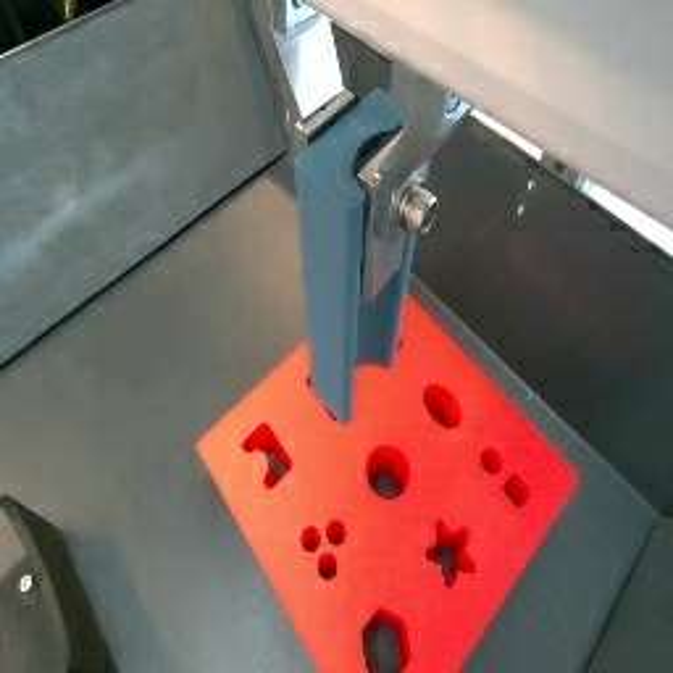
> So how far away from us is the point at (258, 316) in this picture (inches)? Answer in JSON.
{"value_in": 18.4}
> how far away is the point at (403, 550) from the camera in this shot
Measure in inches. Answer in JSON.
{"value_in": 12.2}
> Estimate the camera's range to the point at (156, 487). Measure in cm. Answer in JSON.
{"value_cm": 38.5}
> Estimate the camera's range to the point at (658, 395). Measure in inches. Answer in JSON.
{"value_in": 13.0}
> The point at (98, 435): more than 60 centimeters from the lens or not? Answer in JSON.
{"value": false}
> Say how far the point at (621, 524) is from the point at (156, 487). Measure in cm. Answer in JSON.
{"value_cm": 42.5}
